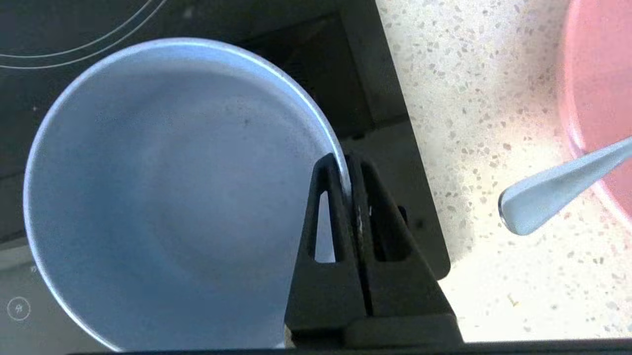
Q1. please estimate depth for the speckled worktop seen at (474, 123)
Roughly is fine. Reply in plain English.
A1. Depth: 16 cm.

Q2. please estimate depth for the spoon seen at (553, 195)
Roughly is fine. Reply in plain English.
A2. Depth: 13 cm.

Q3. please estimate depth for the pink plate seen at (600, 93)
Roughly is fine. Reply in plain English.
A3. Depth: 15 cm.

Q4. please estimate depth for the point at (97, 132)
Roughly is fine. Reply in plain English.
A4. Depth: 15 cm.

